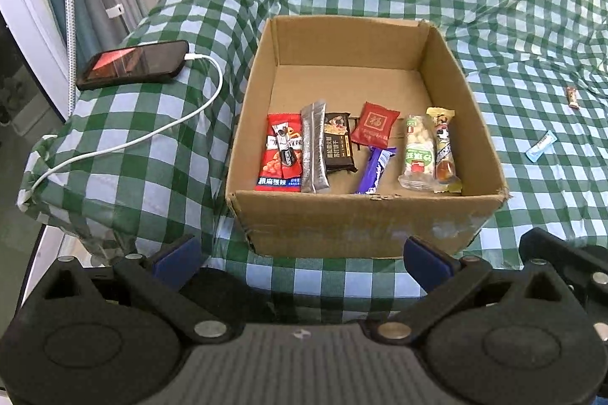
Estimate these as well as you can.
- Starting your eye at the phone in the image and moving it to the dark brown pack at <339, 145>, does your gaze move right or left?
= right
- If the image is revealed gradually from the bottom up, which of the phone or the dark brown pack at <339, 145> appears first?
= the dark brown pack
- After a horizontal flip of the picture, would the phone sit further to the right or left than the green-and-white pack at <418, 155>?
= right
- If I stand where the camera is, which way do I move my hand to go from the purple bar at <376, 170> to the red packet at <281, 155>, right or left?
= left
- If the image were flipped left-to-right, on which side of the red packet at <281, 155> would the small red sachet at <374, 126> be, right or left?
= left
